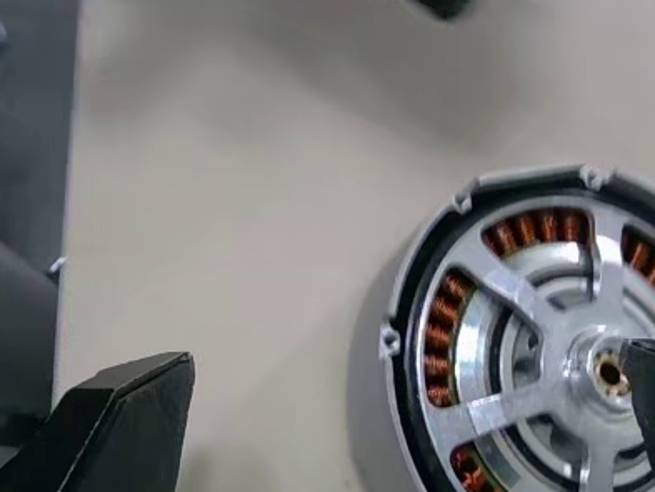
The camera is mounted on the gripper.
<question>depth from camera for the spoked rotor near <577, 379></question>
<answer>about 126 mm</answer>
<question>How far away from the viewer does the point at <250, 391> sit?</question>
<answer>about 139 mm</answer>
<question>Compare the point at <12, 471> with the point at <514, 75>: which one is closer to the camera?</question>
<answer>the point at <12, 471></answer>
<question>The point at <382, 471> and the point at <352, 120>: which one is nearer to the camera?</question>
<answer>the point at <382, 471></answer>
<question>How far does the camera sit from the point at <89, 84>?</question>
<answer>about 160 mm</answer>
